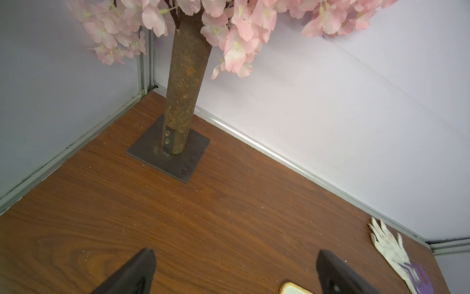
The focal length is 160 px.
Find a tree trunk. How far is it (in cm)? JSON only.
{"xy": [191, 47], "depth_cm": 21.5}
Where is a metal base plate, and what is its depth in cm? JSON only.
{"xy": [178, 165], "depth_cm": 38.1}
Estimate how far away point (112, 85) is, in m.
0.40
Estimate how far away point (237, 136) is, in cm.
52.3
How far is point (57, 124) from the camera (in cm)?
31.7
